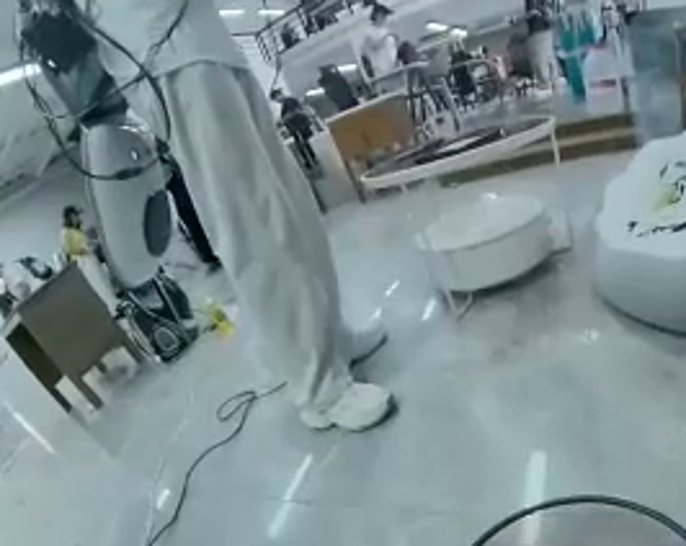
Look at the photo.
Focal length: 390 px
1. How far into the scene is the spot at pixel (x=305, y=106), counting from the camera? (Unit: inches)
177.6
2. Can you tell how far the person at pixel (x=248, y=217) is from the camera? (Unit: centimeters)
85.6
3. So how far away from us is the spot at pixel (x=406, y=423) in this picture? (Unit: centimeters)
83.3
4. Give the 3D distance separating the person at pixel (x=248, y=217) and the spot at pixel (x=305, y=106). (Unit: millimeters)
4028
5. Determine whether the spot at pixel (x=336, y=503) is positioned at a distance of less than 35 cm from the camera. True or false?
False
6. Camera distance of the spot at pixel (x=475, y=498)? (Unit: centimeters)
56.5
